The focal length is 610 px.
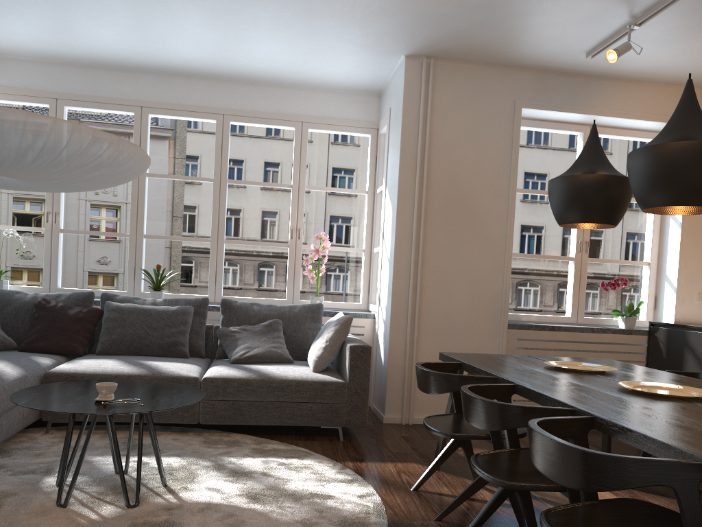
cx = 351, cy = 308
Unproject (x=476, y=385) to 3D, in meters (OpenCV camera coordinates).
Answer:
(0.50, 0.31, 2.45)

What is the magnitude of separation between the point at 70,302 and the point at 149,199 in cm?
5751

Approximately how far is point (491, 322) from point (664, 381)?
6.51 ft

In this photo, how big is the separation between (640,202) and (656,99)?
3.03 meters

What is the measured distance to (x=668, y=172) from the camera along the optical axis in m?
2.27

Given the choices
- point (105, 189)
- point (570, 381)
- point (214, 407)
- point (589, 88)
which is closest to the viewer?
point (570, 381)

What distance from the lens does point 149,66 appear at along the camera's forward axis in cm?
510

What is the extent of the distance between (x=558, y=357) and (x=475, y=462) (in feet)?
5.06

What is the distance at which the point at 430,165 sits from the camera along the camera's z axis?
4.63m

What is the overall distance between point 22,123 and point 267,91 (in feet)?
10.8

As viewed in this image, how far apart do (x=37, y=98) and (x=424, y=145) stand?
326 cm

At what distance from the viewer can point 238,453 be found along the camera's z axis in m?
3.59

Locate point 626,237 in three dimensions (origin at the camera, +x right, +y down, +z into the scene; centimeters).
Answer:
(2241, -585, 4923)

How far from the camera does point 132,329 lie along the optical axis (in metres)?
4.46

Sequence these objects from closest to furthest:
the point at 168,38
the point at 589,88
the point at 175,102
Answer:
the point at 168,38 → the point at 589,88 → the point at 175,102

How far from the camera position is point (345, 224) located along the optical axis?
5833 cm

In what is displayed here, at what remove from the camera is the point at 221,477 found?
3.15 meters

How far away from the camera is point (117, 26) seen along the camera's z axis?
4316 mm

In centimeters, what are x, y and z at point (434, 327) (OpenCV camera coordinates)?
(64, 14, 469)

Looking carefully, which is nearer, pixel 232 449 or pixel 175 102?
pixel 232 449

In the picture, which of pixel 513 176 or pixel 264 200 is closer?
pixel 513 176

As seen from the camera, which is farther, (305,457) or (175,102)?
(175,102)

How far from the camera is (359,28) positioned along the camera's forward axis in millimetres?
4123
